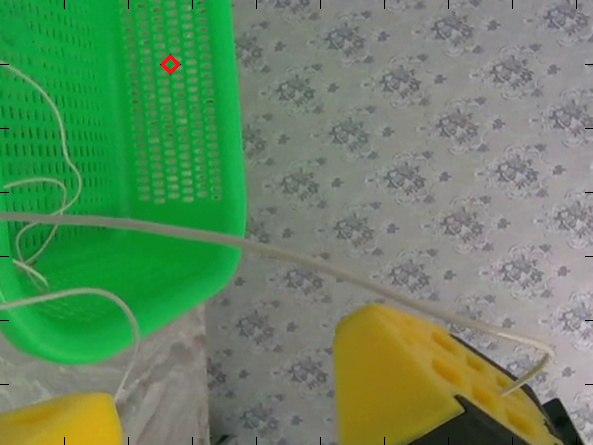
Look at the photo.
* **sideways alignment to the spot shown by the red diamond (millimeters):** 165 left
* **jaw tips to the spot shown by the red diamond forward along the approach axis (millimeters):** 376
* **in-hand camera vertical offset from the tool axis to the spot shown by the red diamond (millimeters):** 5 up
